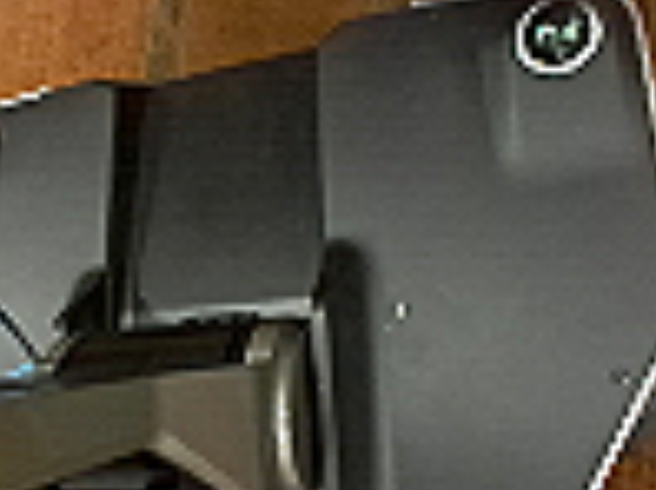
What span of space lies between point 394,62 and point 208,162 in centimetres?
17.9

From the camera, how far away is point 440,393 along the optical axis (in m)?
0.378

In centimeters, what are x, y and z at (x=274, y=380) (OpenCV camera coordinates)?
(-3.0, 7.6, 33.3)

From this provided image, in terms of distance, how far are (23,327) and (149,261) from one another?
120mm

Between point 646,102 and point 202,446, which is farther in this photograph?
point 646,102

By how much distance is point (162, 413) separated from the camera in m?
0.250

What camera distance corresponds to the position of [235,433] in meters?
0.299

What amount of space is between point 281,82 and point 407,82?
126 millimetres

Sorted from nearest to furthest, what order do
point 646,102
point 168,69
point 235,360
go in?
1. point 235,360
2. point 646,102
3. point 168,69

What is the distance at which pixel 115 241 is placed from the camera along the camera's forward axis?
0.507 meters

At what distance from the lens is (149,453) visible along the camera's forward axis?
246 mm

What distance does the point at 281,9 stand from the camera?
0.786 m

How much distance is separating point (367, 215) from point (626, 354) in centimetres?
18.5

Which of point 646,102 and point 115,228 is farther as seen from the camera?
point 115,228

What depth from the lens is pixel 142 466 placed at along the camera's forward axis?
9.73 inches

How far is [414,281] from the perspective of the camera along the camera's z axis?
0.401 meters

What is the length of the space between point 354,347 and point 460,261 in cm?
9.0

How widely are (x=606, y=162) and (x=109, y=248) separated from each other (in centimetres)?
38.2

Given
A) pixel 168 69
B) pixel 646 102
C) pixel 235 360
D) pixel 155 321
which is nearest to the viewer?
pixel 235 360

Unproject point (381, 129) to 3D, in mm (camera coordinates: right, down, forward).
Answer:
(38, -84, 437)

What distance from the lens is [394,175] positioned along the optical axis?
425mm

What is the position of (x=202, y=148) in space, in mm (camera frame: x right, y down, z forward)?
(-110, -84, 524)
